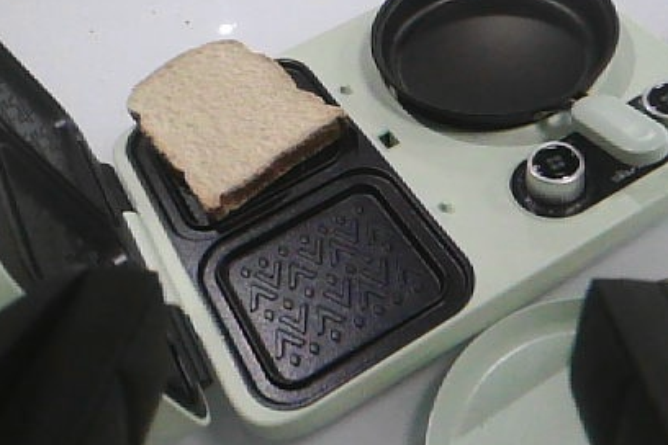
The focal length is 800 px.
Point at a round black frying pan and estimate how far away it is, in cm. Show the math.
Position in the image: (491, 41)
Edge pixels: (372, 41), (616, 41)
Apparent span = 616 - 372 = 244 px
Real span ≈ 16.4 cm
Distance = focal length × real span / apparent span = 800 × 16.4 / 244 = 53.8 cm
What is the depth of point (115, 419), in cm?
9.0
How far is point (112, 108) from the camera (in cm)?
66.2
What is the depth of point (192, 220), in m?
0.50
